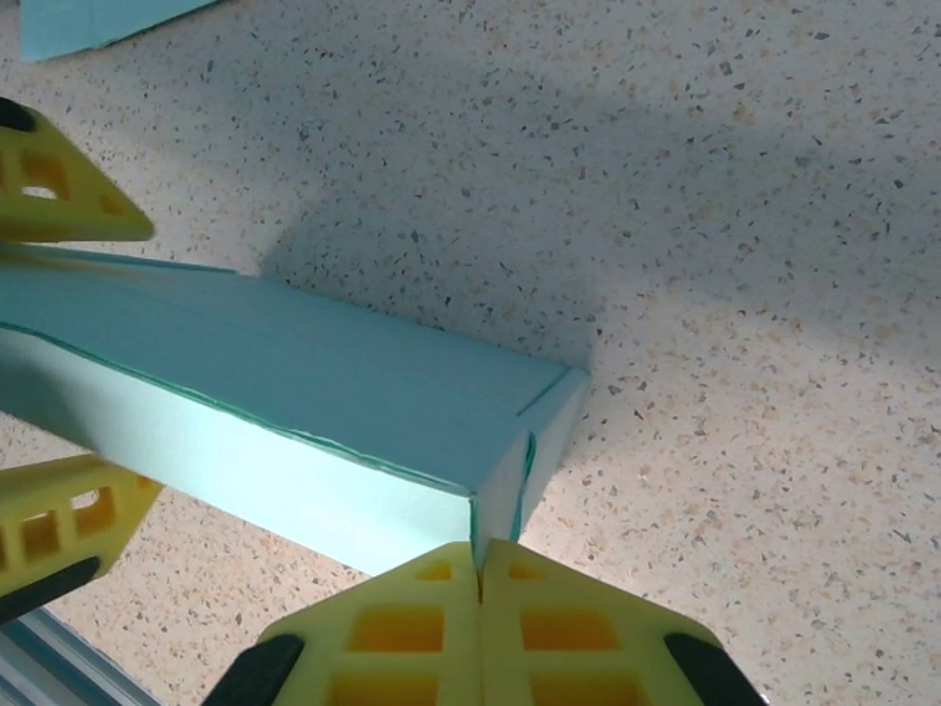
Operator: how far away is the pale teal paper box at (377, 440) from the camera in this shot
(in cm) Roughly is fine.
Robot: Roughly 10 cm
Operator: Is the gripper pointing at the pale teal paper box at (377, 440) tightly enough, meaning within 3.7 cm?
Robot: Yes
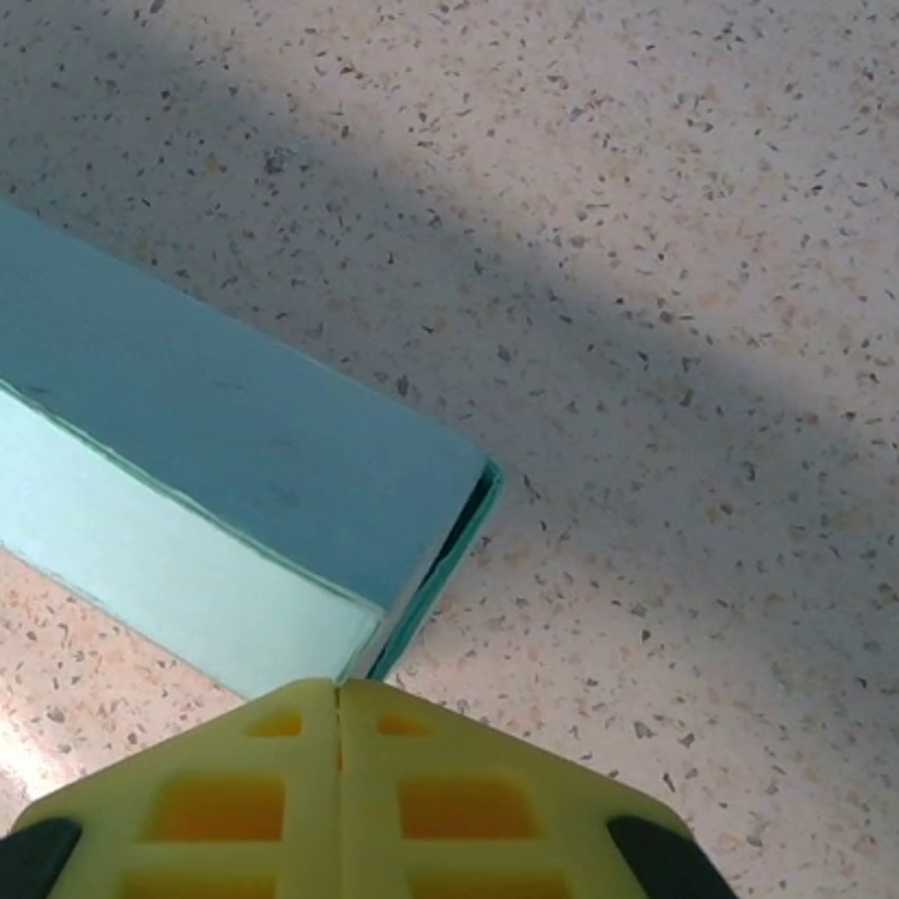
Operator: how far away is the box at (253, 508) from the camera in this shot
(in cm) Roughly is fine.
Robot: Roughly 10 cm
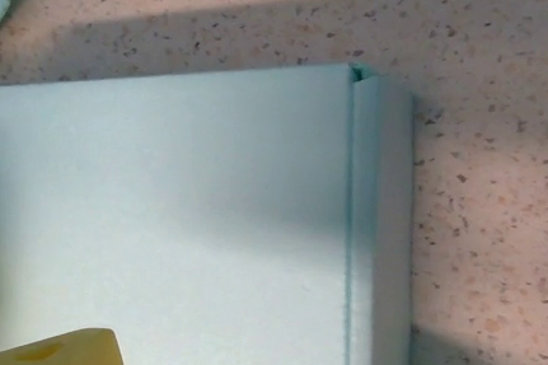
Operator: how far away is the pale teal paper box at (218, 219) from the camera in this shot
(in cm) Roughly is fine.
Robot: Roughly 14 cm
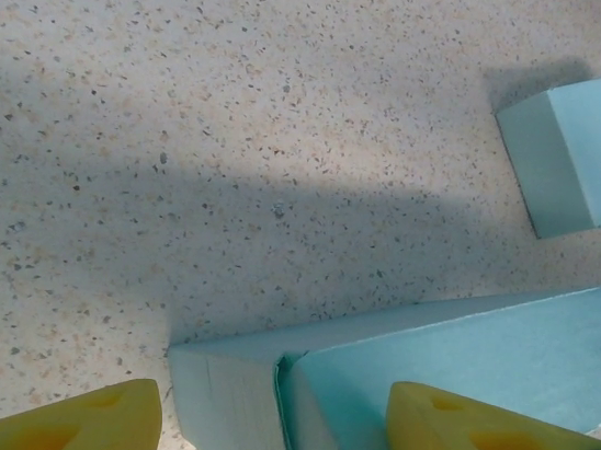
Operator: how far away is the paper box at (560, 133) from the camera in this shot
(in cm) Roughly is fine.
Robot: Roughly 29 cm
